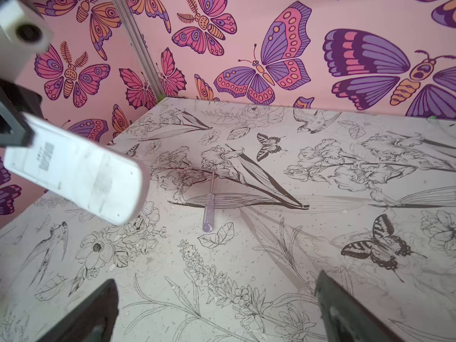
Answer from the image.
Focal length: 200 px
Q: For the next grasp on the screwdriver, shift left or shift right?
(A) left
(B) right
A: A
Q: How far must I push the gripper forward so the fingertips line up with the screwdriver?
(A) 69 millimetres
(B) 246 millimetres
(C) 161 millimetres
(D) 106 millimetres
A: B
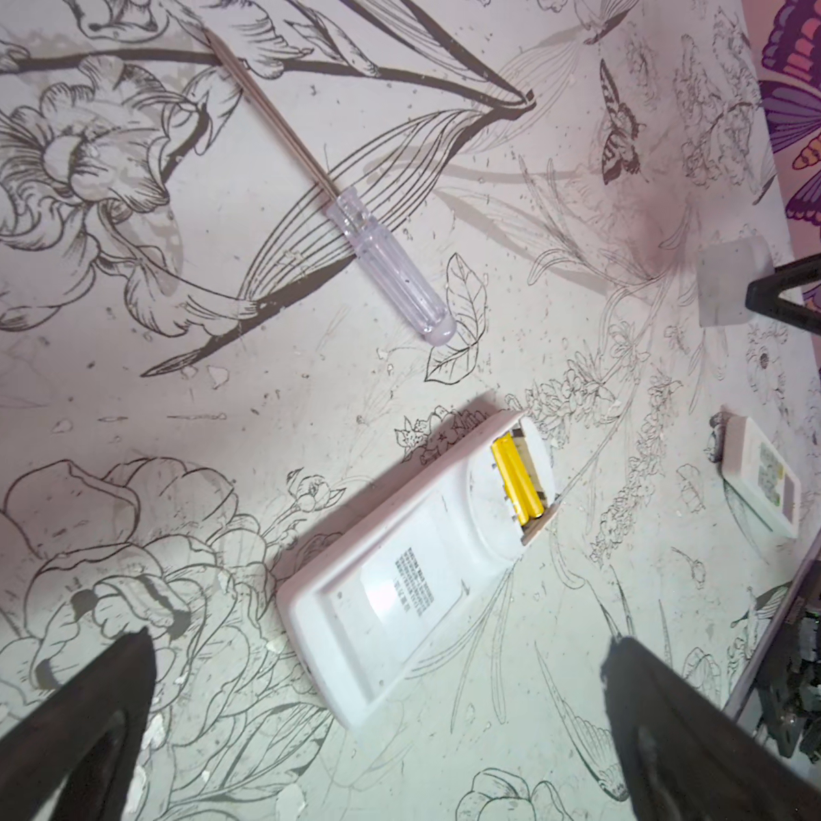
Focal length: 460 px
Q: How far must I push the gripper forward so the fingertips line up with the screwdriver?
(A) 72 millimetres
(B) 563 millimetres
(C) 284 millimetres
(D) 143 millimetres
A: D
